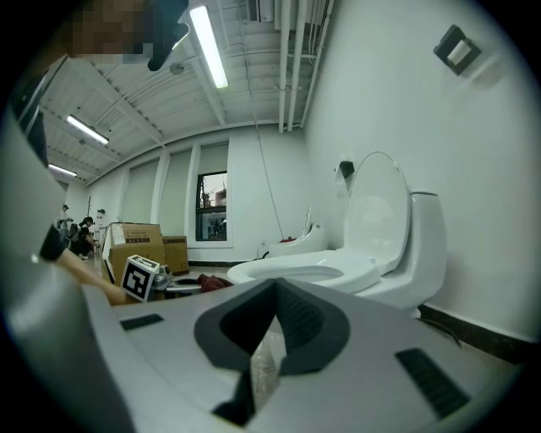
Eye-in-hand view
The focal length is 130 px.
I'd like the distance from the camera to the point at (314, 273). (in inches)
Approx. 18.2 in

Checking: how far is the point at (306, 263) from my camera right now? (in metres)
Approx. 0.492 m

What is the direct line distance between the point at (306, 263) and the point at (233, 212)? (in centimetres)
Approx. 190.5 cm

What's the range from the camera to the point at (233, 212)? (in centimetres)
Approx. 217.6 cm

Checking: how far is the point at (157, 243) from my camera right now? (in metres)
Approx. 1.112 m

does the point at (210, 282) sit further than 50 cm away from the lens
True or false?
False

